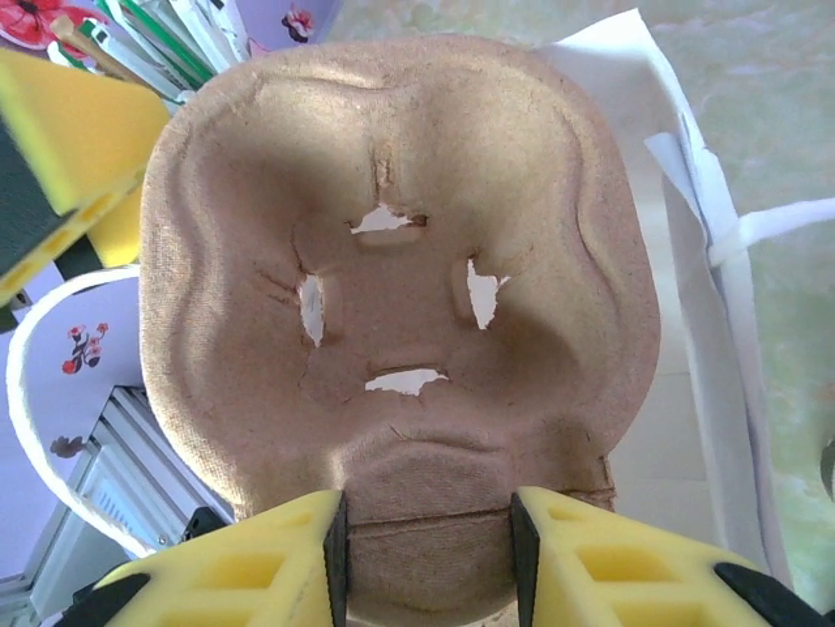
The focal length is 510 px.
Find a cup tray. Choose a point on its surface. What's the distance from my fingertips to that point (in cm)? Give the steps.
Where the fingertips would meet: pixel (430, 513), depth ≈ 9.3 cm
Cup tray: pixel (392, 261), depth ≈ 12.1 cm
Forward = object depth - fingertip depth = 12.1 - 9.3 = 2.8 cm
Right of the fingertips ≈ -0.9 cm
Down from the fingertips ≈ -4.9 cm
Straight-line distance = √(forward² + right² + down²) = √(2.8² + (-0.9)² + (-4.9)²) = 5.7 cm
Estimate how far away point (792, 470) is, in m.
0.30
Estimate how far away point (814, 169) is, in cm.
32.3
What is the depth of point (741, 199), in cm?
34.0
